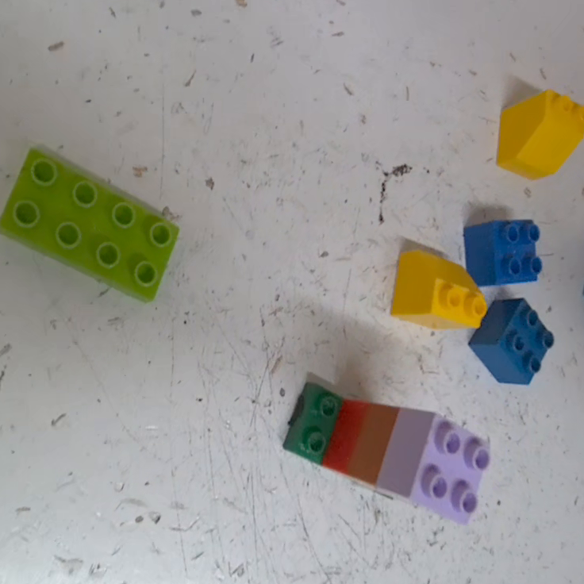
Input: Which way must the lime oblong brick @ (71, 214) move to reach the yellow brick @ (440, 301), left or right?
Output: right
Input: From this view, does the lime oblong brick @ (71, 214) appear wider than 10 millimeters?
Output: yep
